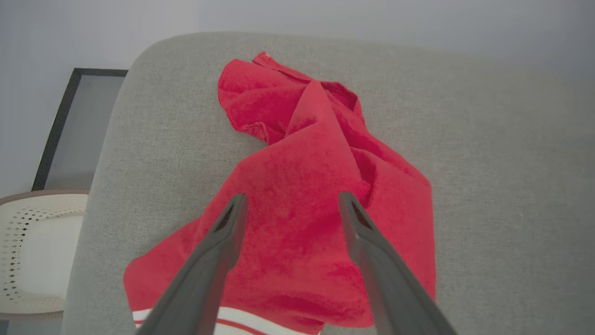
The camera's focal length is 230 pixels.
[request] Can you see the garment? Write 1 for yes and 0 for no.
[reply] 1
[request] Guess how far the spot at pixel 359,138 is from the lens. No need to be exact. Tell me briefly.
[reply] Along the camera's viewing axis, the spot at pixel 359,138 is 7 inches out.
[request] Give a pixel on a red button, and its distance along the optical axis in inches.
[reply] No red button in view, so I can't say.
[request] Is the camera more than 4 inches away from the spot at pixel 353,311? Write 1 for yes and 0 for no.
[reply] 1
